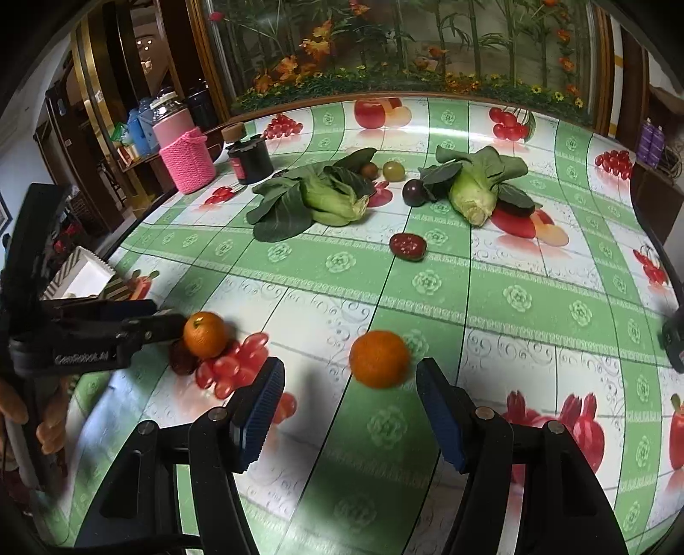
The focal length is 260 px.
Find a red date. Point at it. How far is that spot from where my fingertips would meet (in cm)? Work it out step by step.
Where the fingertips would meet: at (351, 366), depth ~ 12.9 cm
Red date: at (407, 246), depth ~ 18.2 cm
Forward = object depth - fingertip depth = 18.2 - 12.9 = 5.3 cm
Right of the fingertips ~ 4.0 cm
Down from the fingertips ~ -7.0 cm
Distance = sqrt(forward**2 + right**2 + down**2) = sqrt(5.3**2 + 4.0**2 + (-7.0)**2) = 9.6 cm
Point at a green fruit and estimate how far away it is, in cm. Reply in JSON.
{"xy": [393, 170], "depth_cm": 26.4}
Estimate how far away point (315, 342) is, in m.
0.160
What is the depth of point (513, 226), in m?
0.207
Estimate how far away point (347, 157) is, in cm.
25.1
